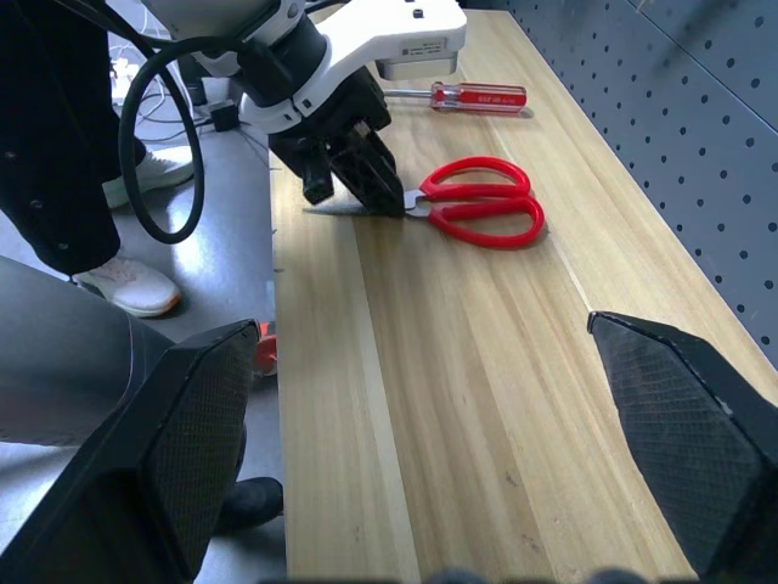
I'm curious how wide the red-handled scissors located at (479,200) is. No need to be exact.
~9 cm
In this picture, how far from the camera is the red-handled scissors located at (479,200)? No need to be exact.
~35 cm
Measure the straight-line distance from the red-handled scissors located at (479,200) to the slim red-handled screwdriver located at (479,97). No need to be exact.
~13 cm
